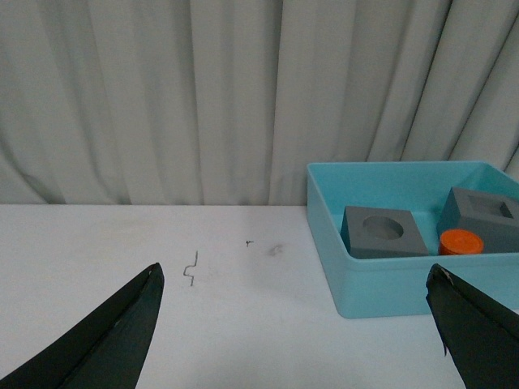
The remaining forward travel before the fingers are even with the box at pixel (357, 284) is 184 millimetres.
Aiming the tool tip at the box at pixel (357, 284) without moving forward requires 100 millimetres to the right and 191 millimetres down.
